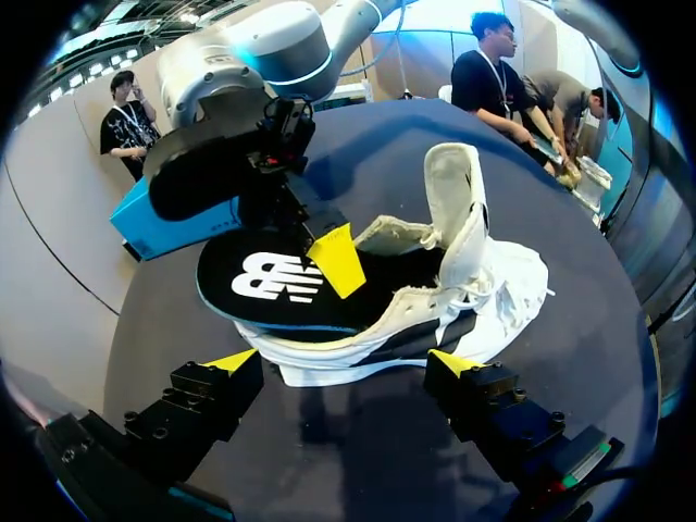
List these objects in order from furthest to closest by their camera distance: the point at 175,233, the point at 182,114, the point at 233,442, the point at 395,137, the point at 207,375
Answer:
the point at 395,137 → the point at 175,233 → the point at 233,442 → the point at 182,114 → the point at 207,375

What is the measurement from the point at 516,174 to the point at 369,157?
1.016 ft

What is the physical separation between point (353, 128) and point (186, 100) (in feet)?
1.731

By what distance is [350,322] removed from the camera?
0.129 m

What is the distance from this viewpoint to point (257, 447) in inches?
6.24

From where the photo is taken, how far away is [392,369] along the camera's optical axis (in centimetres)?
19.3

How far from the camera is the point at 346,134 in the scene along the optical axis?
537mm

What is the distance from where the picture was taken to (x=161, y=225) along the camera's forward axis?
0.315 metres

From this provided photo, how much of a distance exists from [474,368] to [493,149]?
0.547 m

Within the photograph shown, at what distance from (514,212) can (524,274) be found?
193mm

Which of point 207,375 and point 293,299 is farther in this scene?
point 293,299

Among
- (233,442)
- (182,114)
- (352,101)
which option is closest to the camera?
(182,114)

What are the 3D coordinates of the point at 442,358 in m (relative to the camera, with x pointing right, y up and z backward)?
(0.044, -0.042, -0.093)

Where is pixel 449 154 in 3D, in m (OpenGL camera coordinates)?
(0.053, 0.057, -0.099)

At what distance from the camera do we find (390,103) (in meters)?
0.707

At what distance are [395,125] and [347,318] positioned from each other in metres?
0.600

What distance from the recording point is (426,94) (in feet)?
5.008

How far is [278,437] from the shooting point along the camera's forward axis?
0.541 feet

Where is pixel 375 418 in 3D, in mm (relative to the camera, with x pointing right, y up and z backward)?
(26, -132, -168)

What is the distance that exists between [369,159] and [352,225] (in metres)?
0.199

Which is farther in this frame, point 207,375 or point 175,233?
point 175,233

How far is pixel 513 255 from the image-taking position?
162mm

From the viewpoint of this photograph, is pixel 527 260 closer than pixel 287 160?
No
